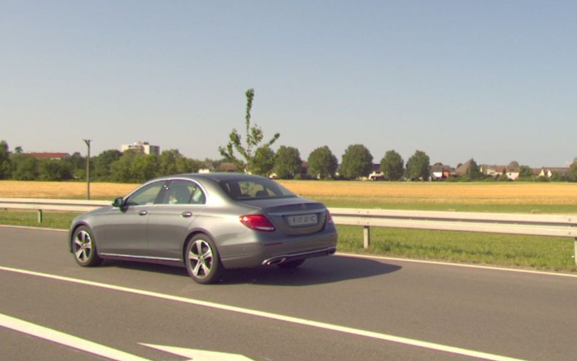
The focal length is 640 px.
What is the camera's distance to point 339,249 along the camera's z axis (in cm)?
726

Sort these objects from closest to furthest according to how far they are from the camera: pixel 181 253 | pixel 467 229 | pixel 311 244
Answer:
1. pixel 311 244
2. pixel 181 253
3. pixel 467 229

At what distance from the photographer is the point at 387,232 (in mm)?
7909

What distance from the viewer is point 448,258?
10.3 meters

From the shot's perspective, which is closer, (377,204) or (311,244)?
(311,244)

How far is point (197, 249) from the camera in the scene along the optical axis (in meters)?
8.63

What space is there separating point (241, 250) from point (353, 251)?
1.48 meters

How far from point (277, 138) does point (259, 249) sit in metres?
12.9

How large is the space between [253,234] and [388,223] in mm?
1682

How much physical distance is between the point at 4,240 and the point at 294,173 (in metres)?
9.90

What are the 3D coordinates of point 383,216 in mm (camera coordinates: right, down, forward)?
(1196, 439, 7897)

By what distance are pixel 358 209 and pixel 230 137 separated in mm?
12605

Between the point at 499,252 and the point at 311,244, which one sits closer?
the point at 311,244

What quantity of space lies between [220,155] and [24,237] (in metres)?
6.12

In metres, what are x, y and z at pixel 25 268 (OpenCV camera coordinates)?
(-4.25, 1.40, 10.96)

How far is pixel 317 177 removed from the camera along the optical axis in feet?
28.8

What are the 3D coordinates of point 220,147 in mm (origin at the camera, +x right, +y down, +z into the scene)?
(-2088, -1006, 20085)

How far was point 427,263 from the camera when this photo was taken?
32.2 feet

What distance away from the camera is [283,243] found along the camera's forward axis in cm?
749

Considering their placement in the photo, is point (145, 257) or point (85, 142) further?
point (85, 142)

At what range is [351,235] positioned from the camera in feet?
24.5

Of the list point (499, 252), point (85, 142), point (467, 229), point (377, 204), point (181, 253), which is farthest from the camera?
point (85, 142)

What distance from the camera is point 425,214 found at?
35.1 feet
